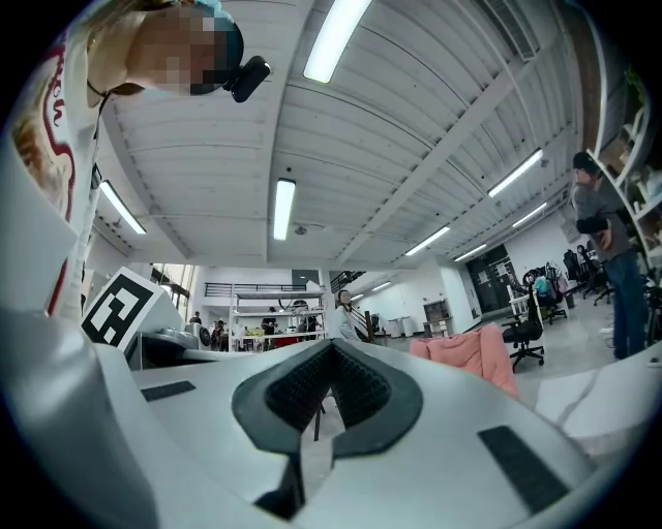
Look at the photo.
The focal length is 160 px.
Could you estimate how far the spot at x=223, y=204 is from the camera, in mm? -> About 2066 millimeters from the camera.
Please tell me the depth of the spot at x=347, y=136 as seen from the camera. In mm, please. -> Around 1504 millimeters.
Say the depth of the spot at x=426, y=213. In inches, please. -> I'd say 113.8 inches.
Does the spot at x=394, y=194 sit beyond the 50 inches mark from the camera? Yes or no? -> yes
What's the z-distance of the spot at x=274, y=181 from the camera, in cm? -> Depth: 194.3 centimeters.
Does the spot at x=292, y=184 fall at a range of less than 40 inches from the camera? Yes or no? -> no
